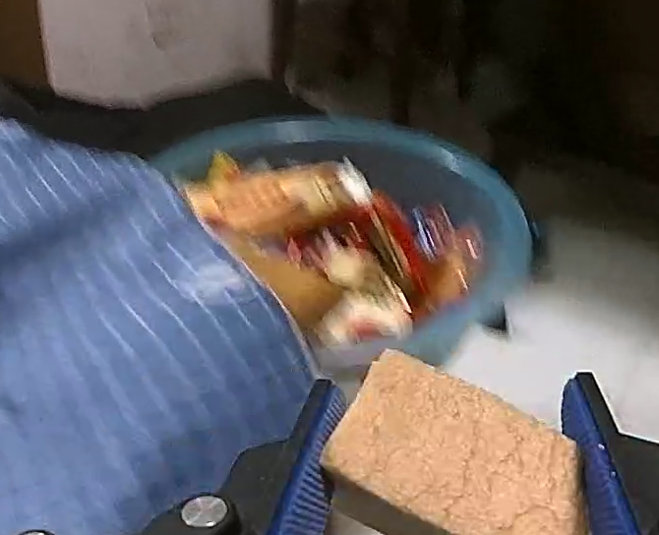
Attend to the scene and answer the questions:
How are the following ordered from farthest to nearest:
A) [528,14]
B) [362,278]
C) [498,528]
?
1. [528,14]
2. [362,278]
3. [498,528]

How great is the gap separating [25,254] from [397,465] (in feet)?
0.84

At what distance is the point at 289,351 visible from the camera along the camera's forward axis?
261 mm

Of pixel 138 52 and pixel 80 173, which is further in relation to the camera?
pixel 138 52

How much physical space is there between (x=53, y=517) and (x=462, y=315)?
0.956 feet

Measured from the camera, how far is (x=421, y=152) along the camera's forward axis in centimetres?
60.8

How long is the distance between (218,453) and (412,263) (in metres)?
0.32

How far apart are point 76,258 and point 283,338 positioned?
0.12 metres

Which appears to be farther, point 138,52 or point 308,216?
point 138,52

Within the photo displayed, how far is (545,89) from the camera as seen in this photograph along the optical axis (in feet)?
4.02

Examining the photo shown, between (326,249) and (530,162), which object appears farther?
(530,162)

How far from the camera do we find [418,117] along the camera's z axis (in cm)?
154.5

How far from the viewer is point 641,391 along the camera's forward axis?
31.53 inches

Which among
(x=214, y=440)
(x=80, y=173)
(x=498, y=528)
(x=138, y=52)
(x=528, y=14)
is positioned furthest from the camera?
(x=528, y=14)

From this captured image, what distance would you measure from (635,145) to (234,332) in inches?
40.43

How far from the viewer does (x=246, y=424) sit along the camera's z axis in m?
0.23

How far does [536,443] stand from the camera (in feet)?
0.33

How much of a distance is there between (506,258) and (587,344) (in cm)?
52.5

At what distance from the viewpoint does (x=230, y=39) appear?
4.734 ft

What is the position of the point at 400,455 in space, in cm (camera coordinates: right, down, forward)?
(1.1, 3.2, 10.0)

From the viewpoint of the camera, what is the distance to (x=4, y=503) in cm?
18.3

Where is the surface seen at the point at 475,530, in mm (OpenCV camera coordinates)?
(22, 43, 89)

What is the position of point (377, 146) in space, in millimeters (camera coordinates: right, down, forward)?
(49, -128, 628)
